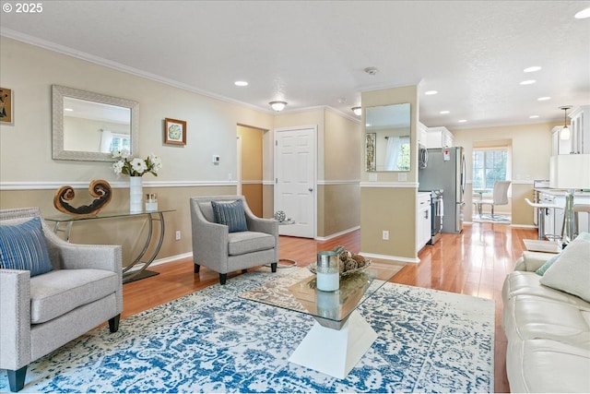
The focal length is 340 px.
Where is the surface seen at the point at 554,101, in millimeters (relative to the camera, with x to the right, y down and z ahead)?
(4049, -1496, 5254)

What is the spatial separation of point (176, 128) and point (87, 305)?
275 centimetres

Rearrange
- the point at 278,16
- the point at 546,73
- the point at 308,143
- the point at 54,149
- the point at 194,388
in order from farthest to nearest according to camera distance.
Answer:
the point at 308,143, the point at 546,73, the point at 54,149, the point at 278,16, the point at 194,388

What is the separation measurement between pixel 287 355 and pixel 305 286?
1.37 feet

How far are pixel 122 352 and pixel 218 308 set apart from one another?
0.82 meters

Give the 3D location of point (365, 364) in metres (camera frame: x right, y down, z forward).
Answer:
(0.40, 0.95, 1.91)

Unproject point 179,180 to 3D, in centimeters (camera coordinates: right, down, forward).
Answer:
(-150, -22, 438)

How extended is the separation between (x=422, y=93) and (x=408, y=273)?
8.58 ft

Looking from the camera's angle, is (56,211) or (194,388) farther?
(56,211)

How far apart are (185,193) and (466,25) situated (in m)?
3.59

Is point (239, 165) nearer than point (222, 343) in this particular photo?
No

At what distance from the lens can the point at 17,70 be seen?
2908 mm

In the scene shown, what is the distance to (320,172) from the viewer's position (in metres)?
5.81

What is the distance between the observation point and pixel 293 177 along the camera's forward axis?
6066 mm

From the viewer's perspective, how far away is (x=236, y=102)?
17.2 feet

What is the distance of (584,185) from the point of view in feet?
7.88

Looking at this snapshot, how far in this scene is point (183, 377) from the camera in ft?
5.83

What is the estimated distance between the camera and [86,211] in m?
3.08

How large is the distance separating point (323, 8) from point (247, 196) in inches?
178

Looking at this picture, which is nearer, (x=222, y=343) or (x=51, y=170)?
(x=222, y=343)

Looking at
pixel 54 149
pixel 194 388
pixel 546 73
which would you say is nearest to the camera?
pixel 194 388

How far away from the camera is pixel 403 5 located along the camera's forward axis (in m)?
2.38

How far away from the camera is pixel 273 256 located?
374 centimetres
